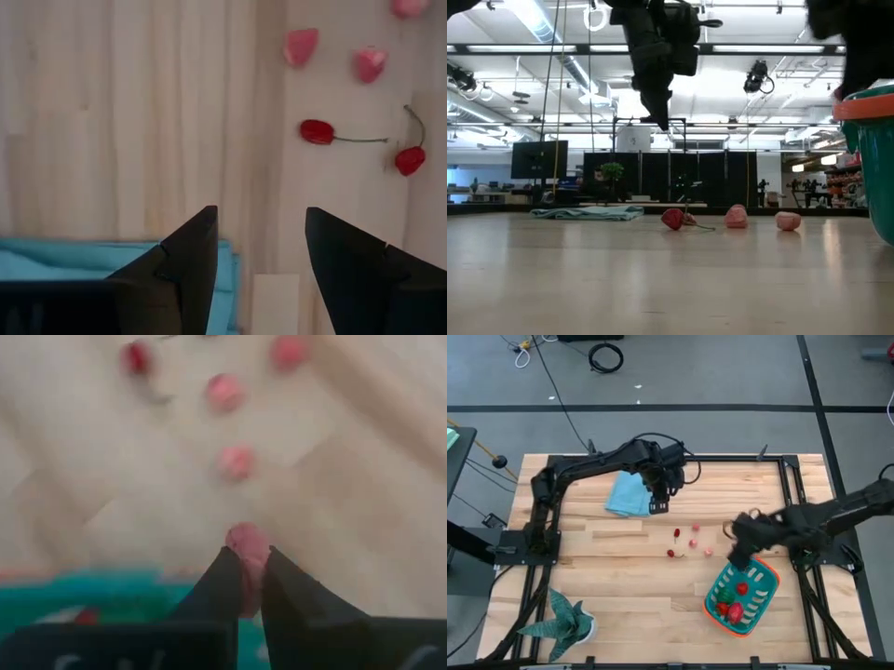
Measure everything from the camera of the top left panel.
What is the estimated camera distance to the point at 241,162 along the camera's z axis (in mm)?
262

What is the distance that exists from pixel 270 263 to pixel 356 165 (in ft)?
0.381

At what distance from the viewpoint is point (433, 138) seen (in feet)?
0.848

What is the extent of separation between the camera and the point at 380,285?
0.060 metres

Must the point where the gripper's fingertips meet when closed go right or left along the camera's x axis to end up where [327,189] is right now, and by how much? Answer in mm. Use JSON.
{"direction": "right", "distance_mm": 78}

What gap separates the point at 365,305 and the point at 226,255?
0.656ft

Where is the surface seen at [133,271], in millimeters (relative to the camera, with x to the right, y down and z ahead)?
(-18, 21, 62)

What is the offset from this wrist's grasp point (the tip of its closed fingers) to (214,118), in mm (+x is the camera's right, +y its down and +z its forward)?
(-22, -62, 150)

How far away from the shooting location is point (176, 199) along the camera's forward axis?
26.5 cm

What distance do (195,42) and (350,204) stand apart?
19.5 cm

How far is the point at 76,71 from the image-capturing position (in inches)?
10.09

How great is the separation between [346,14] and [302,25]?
39 mm

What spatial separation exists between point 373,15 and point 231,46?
4.86 inches

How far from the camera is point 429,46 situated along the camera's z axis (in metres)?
0.252

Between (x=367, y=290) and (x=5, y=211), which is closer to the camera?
(x=367, y=290)

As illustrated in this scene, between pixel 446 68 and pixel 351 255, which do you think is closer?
pixel 351 255

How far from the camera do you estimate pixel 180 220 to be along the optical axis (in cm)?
26.6

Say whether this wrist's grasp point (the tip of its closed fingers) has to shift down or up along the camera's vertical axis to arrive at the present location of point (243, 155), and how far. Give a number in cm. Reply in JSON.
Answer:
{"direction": "up", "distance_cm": 3.0}

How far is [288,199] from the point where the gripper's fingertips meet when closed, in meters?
0.161

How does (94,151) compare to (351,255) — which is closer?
(351,255)

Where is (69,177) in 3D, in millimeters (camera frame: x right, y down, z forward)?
(-133, 9, 263)

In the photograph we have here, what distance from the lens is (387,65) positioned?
0.254 meters

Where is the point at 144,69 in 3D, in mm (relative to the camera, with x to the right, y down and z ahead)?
(-66, -82, 256)

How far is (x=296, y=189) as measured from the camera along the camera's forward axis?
0.263 meters

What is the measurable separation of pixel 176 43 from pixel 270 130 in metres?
0.108
